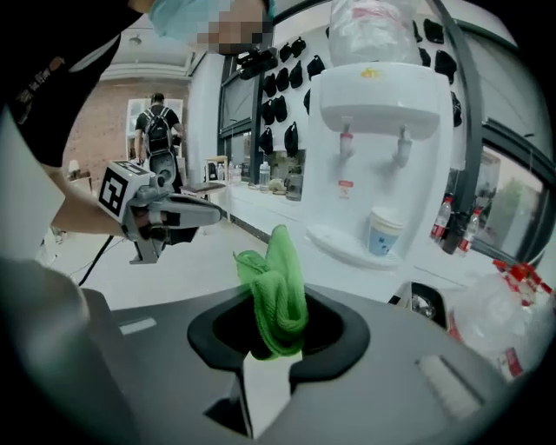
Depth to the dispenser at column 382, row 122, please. 0.175 metres.
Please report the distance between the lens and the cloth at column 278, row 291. 0.084 metres.
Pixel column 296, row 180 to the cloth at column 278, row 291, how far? 0.806 metres.
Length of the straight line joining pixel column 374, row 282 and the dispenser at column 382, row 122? 0.346 metres.
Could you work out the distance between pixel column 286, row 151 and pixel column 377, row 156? 1.037 metres.
